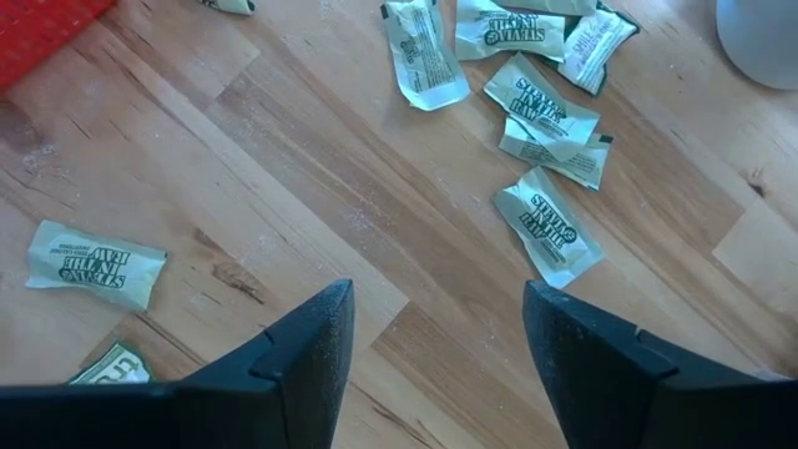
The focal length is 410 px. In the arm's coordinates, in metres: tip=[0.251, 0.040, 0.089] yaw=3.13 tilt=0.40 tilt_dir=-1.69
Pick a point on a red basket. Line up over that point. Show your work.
Red basket: pixel (40, 23)
Spot straight below the gripper: (415, 267)
Offset right in the picture ~ -0.173 m
Offset up in the picture ~ 0.112 m
Picture right, in the arm's axes = (cos(yaw), sin(yaw)) = (cos(3.13), sin(3.13)) = (-1.000, 0.012)
Picture up, in the arm's axes = (-sin(yaw), cos(yaw)) = (-0.012, -1.000)
Move = offset right * picture right + offset up * picture up = -0.173 * (-1.000, 0.012) + 0.112 * (-0.012, -1.000) = (0.172, -0.114) m
New position = tip + move = (0.251, 0.040) + (0.172, -0.114) = (0.423, -0.074) m
Length of the move = sqrt(0.172**2 + (-0.114)**2) = 0.206 m
Lined up to begin with (within 0.02 m)? 0.206 >= 0.02, so no
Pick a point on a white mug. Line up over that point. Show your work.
White mug: pixel (757, 30)
Spot straight below the gripper: (415, 267)
Offset right in the picture ~ 0.176 m
Offset up in the picture ~ 0.125 m
Picture right, in the arm's axes = (cos(yaw), sin(yaw)) = (cos(3.13), sin(3.13)) = (-1.000, 0.012)
Picture up, in the arm's axes = (-sin(yaw), cos(yaw)) = (-0.012, -1.000)
Move = offset right * picture right + offset up * picture up = 0.176 * (-1.000, 0.012) + 0.125 * (-0.012, -1.000) = (-0.177, -0.123) m
New position = tip + move = (0.251, 0.040) + (-0.177, -0.123) = (0.074, -0.083) m
Length of the move = sqrt((-0.177)**2 + (-0.123)**2) = 0.216 m
Lined up to begin with (within 0.02 m)? 0.216 >= 0.02, so no
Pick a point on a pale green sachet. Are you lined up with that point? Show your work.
Pale green sachet: pixel (104, 266)
Spot straight below the gripper: (415, 267)
Offset right in the picture ~ -0.154 m
Offset up in the picture ~ 0.001 m
Picture right, in the arm's axes = (cos(yaw), sin(yaw)) = (cos(3.13), sin(3.13)) = (-1.000, 0.012)
Picture up, in the arm's axes = (-sin(yaw), cos(yaw)) = (-0.012, -1.000)
Move = offset right * picture right + offset up * picture up = -0.154 * (-1.000, 0.012) + 0.001 * (-0.012, -1.000) = (0.154, -0.003) m
New position = tip + move = (0.251, 0.040) + (0.154, -0.003) = (0.405, 0.037) m
Length of the move = sqrt(0.154**2 + (-0.003)**2) = 0.154 m
Lined up (within 0.02 m)? 0.154 >= 0.02, so no
